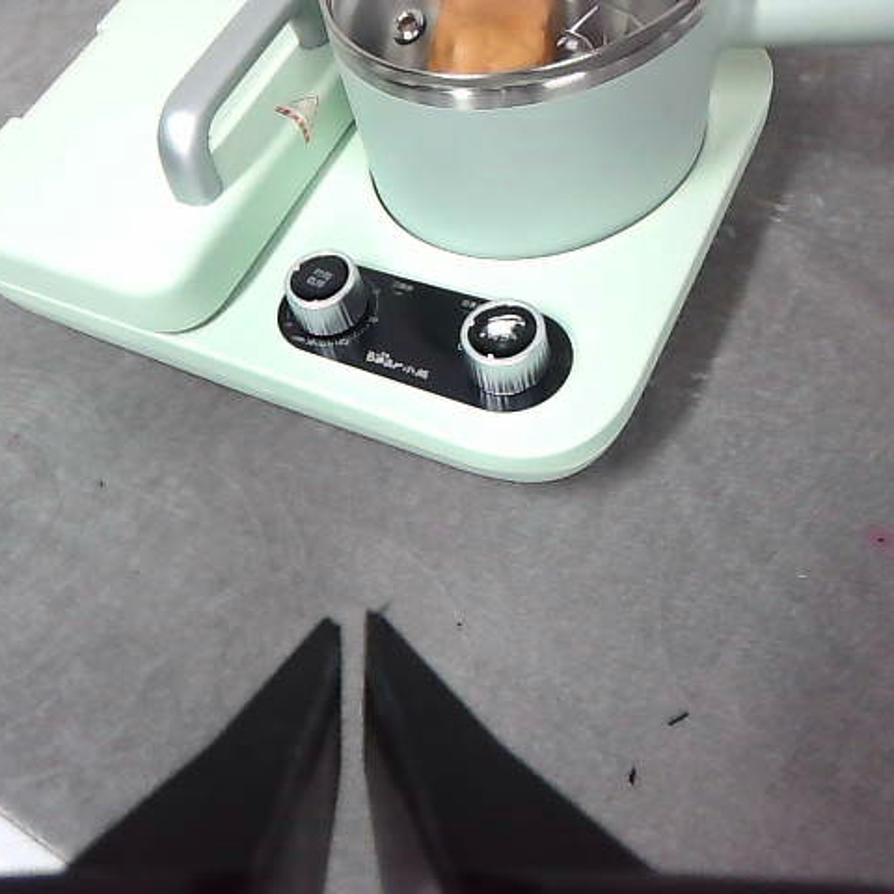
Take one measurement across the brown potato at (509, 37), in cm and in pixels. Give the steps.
Real size ≈ 5.0 cm
Opposite edges: (433, 37), (557, 37)
Size in pixels = 557 - 433 = 124 px
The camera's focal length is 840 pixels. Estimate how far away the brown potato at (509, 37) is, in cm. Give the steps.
Distance from the camera = focal length * real size / size in pixels = 840 * 5.0 / 124 = 33.9 cm
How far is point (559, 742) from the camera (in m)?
0.316
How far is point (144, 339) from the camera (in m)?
0.403
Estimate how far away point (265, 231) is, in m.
0.395
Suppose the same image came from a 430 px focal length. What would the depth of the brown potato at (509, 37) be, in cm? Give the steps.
Distance from the camera = focal length * real size / size in pixels = 430 * 5.0 / 124 = 17.3 cm
